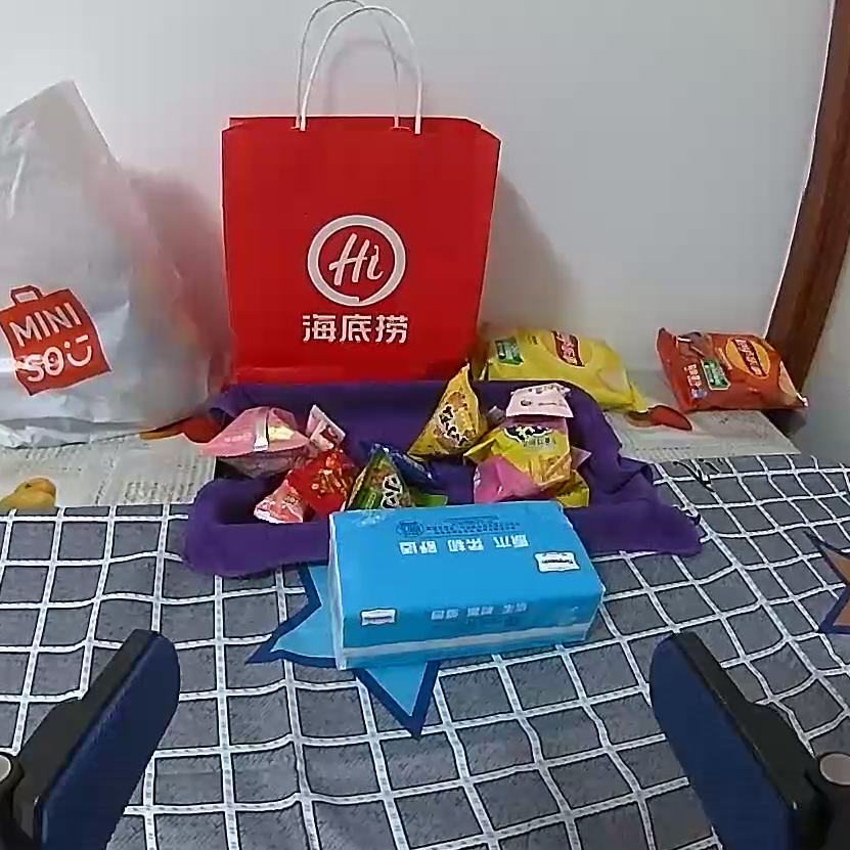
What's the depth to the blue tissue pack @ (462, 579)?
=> about 35.4 cm
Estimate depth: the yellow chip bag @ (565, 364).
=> about 64.6 cm
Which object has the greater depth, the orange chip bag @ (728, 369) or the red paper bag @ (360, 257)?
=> the orange chip bag
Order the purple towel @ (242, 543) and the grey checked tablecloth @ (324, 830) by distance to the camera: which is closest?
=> the grey checked tablecloth
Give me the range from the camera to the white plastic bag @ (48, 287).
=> about 43.6 cm
